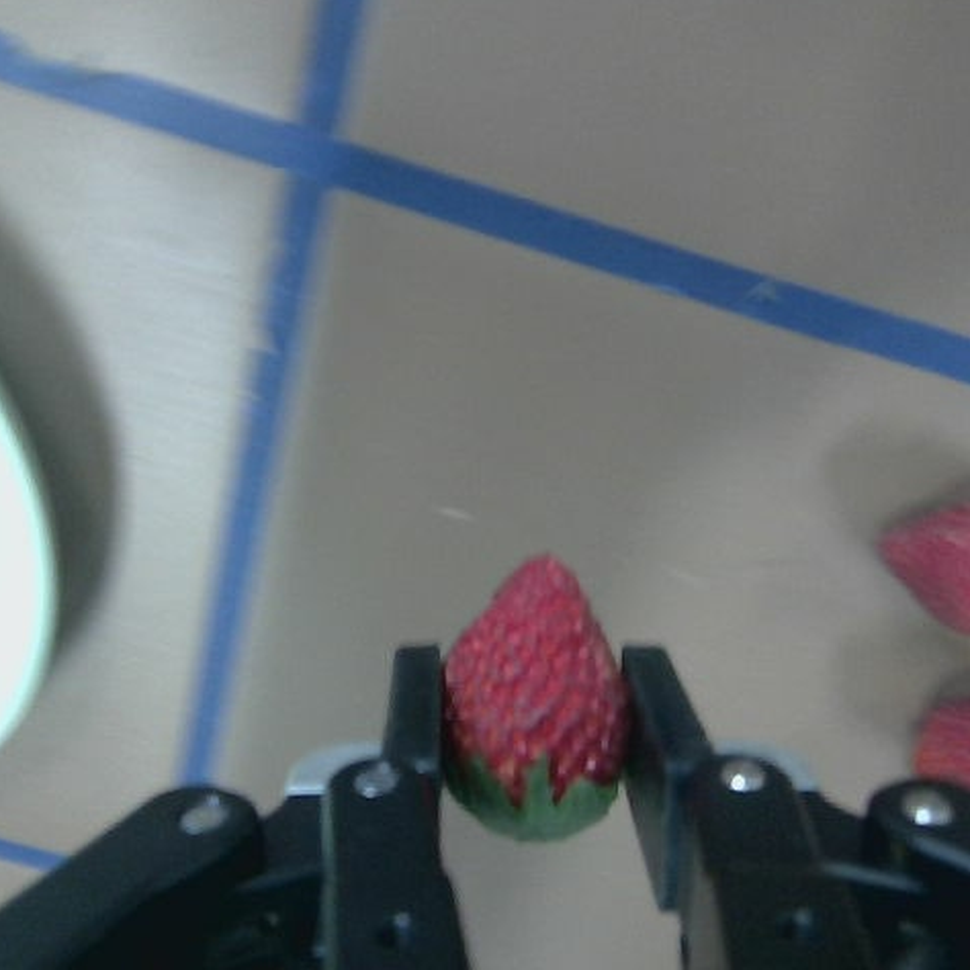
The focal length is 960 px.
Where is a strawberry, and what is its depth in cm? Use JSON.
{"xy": [537, 704], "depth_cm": 13.6}
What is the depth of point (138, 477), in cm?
25.0
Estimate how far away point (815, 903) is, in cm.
8.2
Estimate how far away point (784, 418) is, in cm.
23.6
